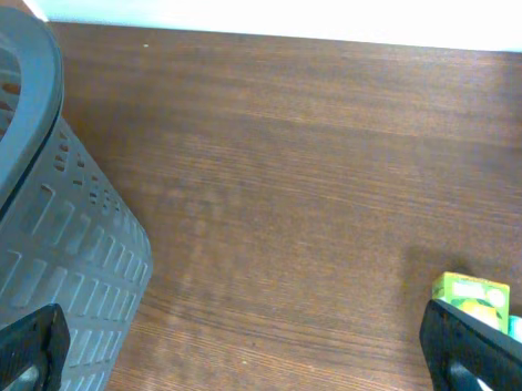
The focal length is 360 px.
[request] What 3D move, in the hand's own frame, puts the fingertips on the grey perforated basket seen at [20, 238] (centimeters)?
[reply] 11.1 to the left, 2.5 down, 7.8 forward
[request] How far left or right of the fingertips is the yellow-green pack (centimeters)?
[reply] 20.8 to the right
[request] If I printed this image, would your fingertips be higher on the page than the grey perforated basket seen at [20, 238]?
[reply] no
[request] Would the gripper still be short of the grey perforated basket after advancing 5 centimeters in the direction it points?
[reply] yes
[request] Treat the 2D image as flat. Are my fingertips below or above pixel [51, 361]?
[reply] above
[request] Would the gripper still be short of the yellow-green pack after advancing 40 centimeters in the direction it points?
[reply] no
